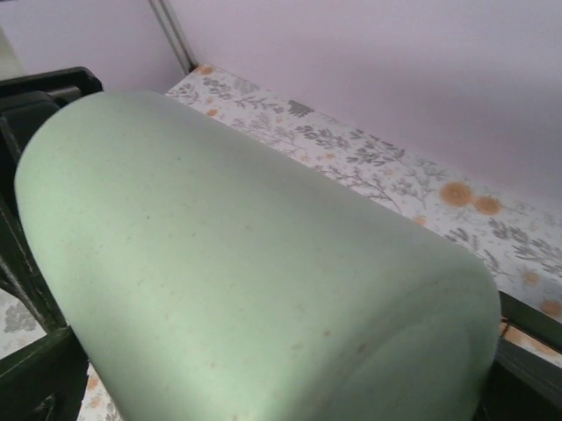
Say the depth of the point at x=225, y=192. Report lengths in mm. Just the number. 78
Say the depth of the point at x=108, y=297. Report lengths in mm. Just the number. 75
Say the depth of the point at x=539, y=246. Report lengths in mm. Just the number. 464
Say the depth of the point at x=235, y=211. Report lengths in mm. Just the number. 73
